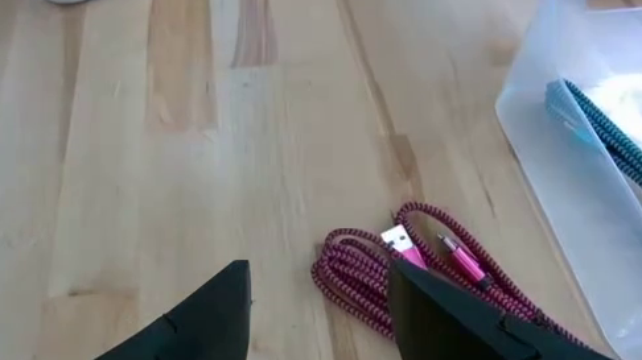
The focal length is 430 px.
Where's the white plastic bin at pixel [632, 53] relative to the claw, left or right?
Right
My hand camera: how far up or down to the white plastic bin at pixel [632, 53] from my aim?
Up by 55 millimeters
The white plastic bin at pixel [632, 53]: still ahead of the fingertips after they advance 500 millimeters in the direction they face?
No
